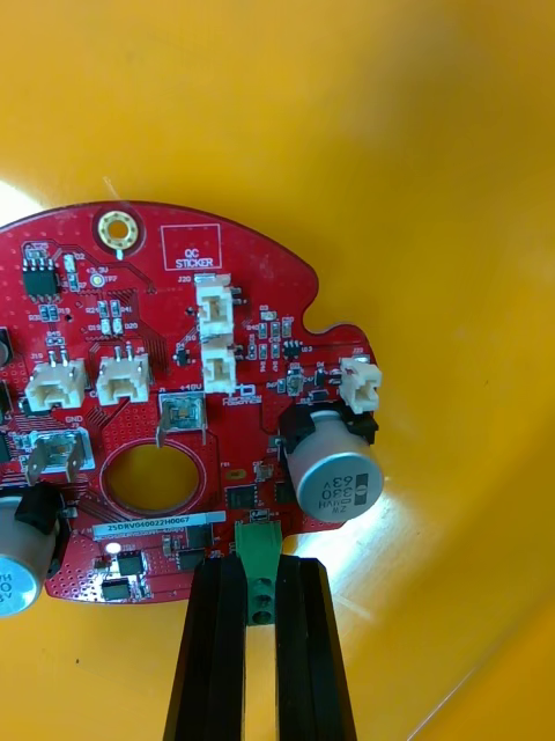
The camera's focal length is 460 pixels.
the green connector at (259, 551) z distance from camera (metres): 0.10
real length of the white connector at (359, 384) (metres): 0.01
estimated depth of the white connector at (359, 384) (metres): 0.09
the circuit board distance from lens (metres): 0.08
